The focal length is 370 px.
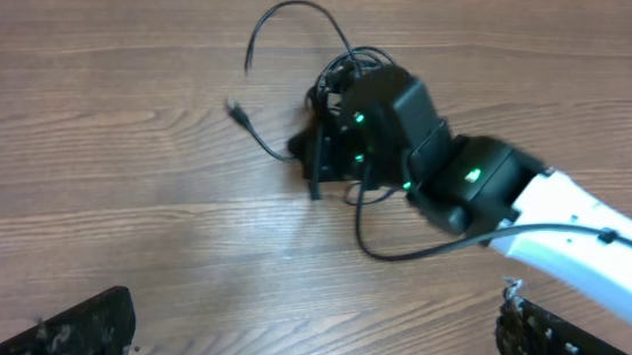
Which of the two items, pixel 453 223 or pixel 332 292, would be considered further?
pixel 332 292

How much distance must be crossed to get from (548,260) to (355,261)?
26.4cm

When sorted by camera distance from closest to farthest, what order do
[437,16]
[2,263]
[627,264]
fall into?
1. [627,264]
2. [2,263]
3. [437,16]

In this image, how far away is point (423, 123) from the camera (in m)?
0.31

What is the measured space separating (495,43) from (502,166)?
413 millimetres

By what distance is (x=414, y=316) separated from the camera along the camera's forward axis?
507mm

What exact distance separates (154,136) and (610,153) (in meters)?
0.72

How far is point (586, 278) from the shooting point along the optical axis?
0.26 meters

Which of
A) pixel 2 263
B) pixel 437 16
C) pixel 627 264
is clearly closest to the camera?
pixel 627 264

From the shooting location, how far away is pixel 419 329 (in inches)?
19.90

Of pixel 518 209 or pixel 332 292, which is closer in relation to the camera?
pixel 518 209

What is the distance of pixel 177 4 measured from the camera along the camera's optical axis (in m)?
0.51

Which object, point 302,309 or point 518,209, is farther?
point 302,309

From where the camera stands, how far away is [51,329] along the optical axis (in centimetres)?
6.9

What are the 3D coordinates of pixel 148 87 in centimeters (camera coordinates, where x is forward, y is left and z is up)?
(48.7, 21.7, 11.6)

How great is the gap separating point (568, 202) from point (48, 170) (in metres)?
0.54

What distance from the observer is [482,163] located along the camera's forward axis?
304mm

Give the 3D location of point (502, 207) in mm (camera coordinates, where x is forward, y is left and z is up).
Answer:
(282, -142, -23)

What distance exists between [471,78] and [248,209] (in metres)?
0.41

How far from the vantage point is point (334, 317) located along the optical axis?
485 mm

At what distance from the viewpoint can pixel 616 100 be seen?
2.132 ft

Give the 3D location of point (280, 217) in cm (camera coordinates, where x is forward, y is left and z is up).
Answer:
(49.3, 4.6, -5.3)

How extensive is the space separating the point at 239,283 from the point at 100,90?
0.30 metres
